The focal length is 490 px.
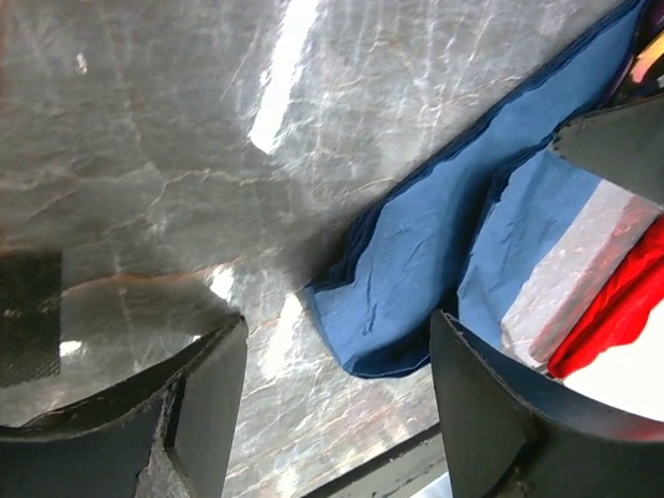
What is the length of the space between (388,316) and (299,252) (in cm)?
6.1

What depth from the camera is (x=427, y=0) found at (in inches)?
4.80

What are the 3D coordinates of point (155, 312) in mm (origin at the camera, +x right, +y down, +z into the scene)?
(-46, 17, 127)

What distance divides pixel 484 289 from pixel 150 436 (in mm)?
180

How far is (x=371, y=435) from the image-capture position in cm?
30.0

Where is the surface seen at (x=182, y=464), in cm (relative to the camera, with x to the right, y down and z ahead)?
(-2.9, 4.2, 9.2)

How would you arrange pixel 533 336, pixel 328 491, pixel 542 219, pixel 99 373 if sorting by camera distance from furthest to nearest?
pixel 533 336
pixel 328 491
pixel 542 219
pixel 99 373

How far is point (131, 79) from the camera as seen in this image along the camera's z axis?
9.0 cm

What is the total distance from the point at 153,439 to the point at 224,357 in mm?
45

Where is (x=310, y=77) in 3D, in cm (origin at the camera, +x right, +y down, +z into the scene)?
(-0.5, -4.0, 11.4)

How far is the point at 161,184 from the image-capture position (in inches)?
4.18

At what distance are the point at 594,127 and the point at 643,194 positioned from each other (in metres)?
0.046

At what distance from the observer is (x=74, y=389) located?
0.125 meters

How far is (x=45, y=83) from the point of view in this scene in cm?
8.2

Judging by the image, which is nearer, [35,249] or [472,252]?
[35,249]

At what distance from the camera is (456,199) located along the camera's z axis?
0.181 meters

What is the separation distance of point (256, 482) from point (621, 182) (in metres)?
0.221

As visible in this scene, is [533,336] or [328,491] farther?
[533,336]

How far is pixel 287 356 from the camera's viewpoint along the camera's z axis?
18.1 centimetres

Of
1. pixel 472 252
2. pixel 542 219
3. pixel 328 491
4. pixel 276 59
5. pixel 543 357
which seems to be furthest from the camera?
pixel 543 357

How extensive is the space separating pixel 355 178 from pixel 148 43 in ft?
0.234

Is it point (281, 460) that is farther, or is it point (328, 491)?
point (328, 491)

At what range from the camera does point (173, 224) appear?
114 mm
